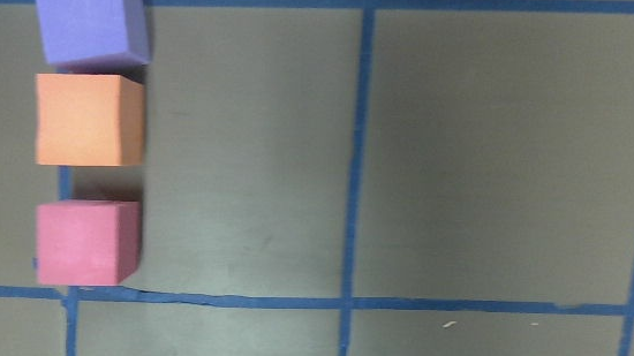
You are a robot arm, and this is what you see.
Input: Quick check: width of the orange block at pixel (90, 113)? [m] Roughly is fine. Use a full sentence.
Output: The orange block at pixel (90, 113) is approximately 0.08 metres in width.
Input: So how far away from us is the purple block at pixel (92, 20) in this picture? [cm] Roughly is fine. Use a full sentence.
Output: Seen from the camera, the purple block at pixel (92, 20) lies at a depth of 36 centimetres.
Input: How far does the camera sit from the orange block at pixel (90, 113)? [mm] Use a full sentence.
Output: The estimated depth of the orange block at pixel (90, 113) from the camera is 380 millimetres.
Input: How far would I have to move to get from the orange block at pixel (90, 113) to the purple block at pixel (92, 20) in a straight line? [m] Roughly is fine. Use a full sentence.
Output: A string stretched from the orange block at pixel (90, 113) to the purple block at pixel (92, 20) would measure 0.06 metres.
